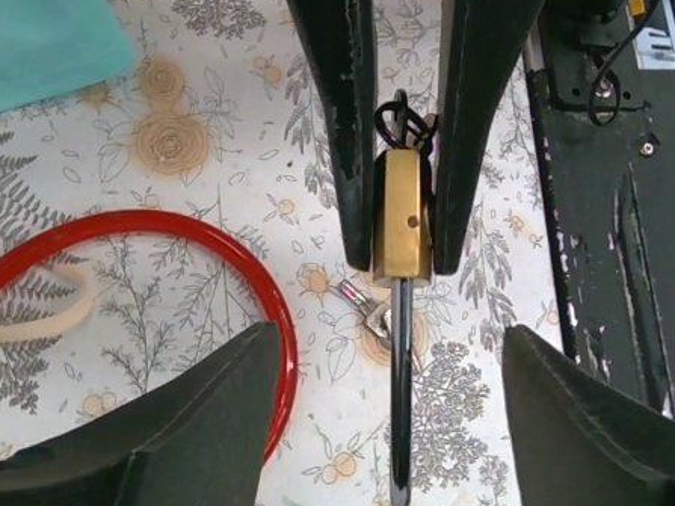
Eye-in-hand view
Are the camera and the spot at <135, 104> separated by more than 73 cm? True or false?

False

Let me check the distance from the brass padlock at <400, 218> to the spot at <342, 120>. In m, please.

Approximately 0.023 m

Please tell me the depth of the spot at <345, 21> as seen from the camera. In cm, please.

Approximately 10.9 cm

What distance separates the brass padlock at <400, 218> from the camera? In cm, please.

Approximately 12.8 cm

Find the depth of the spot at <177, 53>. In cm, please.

Approximately 41.2 cm

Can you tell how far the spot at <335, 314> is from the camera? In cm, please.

Approximately 37.9 cm

